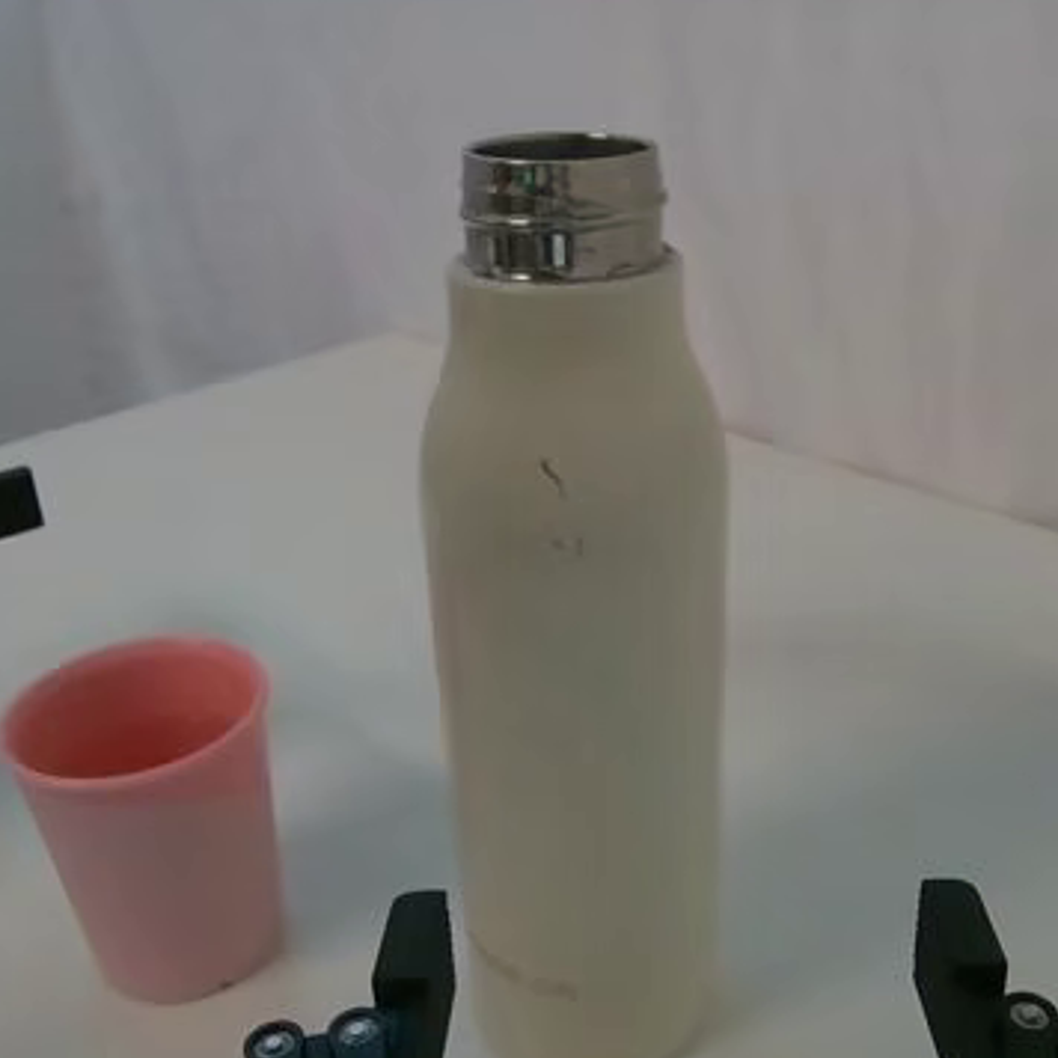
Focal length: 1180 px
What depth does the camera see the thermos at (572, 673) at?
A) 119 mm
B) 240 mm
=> B) 240 mm
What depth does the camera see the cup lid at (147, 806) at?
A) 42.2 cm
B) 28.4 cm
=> B) 28.4 cm
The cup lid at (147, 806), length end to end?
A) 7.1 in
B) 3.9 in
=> B) 3.9 in
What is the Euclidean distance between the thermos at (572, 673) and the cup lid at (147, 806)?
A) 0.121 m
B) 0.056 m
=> A) 0.121 m
